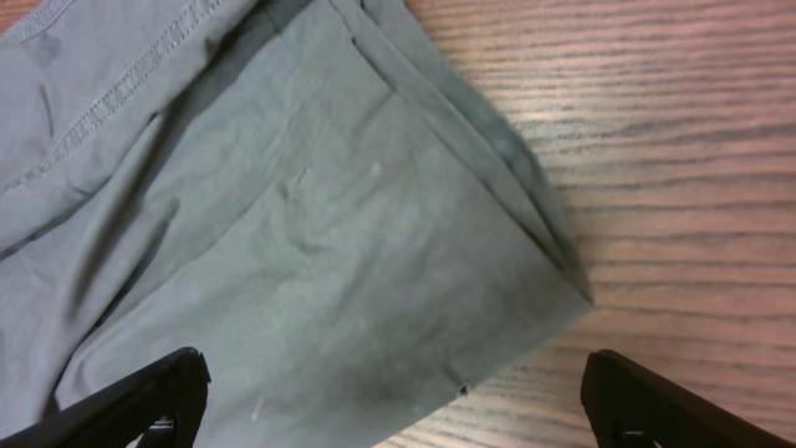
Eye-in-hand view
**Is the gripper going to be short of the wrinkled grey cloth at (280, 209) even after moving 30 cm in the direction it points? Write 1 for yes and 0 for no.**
0

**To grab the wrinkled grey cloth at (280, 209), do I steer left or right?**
Left

